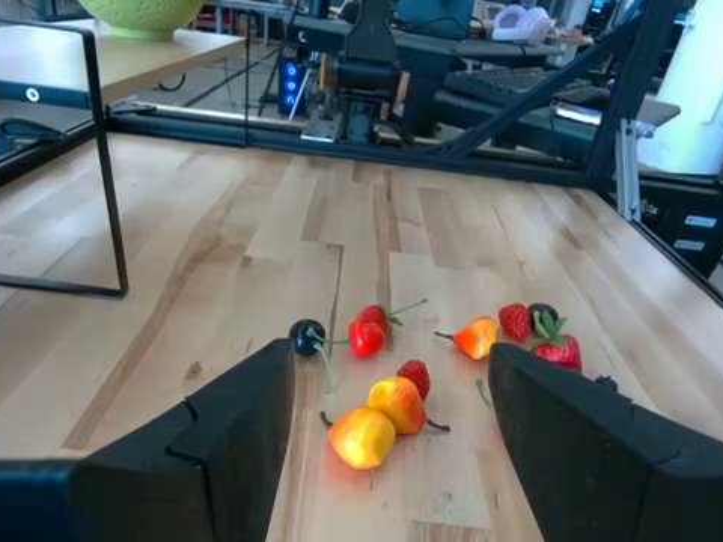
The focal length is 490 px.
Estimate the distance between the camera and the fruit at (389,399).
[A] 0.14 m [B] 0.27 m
[B] 0.27 m
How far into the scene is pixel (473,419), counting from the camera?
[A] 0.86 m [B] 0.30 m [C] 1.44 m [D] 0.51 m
[B] 0.30 m
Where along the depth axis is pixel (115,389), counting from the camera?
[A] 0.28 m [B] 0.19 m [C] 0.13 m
[A] 0.28 m
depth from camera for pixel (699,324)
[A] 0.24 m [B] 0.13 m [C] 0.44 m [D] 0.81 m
[C] 0.44 m
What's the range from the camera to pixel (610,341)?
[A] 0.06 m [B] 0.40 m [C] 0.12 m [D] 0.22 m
[B] 0.40 m
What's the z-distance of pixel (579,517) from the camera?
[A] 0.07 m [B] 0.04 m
[A] 0.07 m
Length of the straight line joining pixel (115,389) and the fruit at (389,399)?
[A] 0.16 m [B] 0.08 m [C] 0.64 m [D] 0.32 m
[A] 0.16 m
